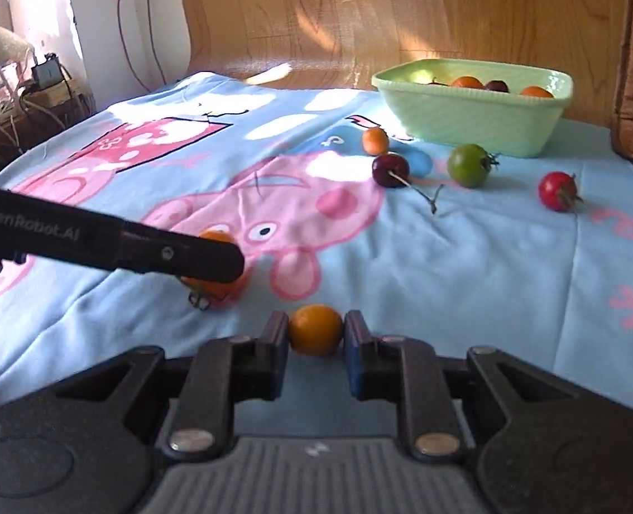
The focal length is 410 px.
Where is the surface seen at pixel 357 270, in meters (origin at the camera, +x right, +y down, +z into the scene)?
(0.021, 0.007, 0.210)

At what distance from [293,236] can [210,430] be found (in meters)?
0.184

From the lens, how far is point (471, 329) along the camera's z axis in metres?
0.168

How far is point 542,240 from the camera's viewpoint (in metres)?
0.207

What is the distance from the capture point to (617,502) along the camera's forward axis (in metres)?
0.036

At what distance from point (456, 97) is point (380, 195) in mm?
105

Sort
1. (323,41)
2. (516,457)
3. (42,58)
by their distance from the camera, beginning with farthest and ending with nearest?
1. (42,58)
2. (323,41)
3. (516,457)

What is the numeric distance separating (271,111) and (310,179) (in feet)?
0.685

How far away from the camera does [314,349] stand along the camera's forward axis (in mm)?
143

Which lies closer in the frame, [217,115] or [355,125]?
[355,125]

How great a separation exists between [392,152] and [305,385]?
0.224 metres

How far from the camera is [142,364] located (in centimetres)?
8.2

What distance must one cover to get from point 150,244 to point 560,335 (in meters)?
0.171

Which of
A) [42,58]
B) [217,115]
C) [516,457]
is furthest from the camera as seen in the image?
[42,58]

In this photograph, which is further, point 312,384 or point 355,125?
point 355,125

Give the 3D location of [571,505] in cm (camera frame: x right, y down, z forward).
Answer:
(3.2, 3.3, 3.9)

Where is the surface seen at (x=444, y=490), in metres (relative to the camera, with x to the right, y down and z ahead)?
(0.017, 0.031, 0.047)

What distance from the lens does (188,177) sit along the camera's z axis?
33.5 cm

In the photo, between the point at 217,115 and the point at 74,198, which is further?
the point at 217,115

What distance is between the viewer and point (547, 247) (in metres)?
0.202

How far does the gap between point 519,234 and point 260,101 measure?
1.335 feet

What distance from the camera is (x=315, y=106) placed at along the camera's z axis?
18.21 inches

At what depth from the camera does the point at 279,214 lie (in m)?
0.267
